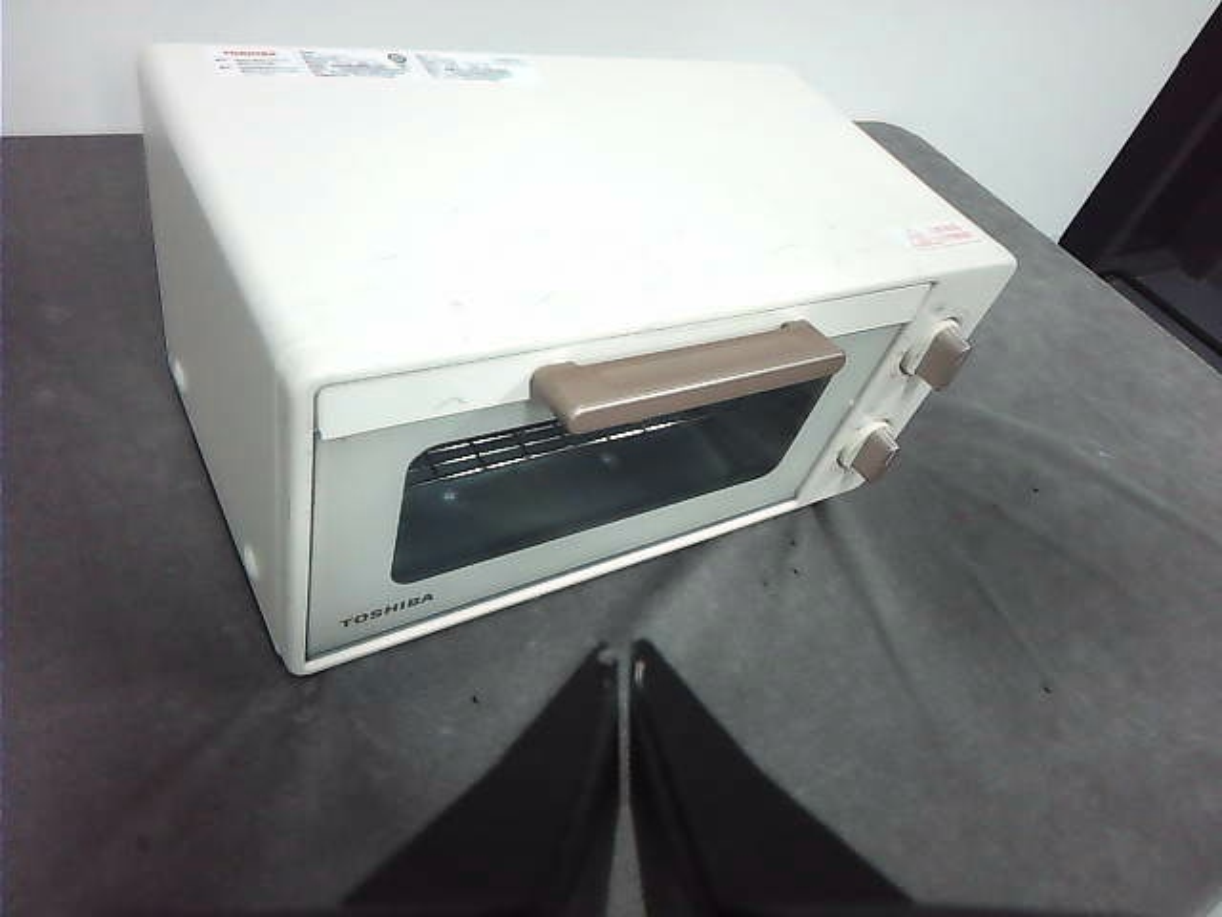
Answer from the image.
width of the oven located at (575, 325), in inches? Best guess: 11 in.
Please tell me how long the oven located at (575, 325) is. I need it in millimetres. I'd guess 391 mm.
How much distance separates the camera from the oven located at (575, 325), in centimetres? About 30 cm.
